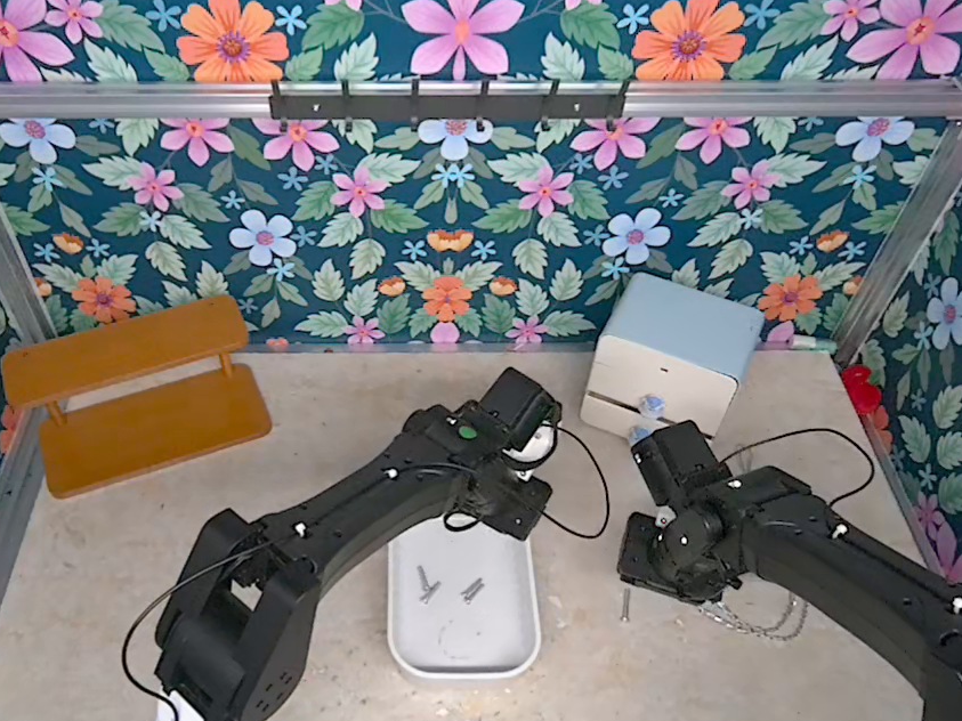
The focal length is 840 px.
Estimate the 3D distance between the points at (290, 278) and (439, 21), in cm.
41.1
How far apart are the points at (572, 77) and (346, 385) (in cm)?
49.7
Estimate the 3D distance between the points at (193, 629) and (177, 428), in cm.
60.5
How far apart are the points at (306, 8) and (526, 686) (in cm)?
76.2
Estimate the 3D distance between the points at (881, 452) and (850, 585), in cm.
72.1
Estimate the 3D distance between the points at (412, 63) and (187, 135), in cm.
28.3
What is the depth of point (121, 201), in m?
1.076
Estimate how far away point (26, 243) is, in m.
1.124
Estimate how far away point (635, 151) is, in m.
1.022
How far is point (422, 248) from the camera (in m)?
1.135
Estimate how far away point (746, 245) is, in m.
1.134
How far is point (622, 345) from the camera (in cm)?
102.2
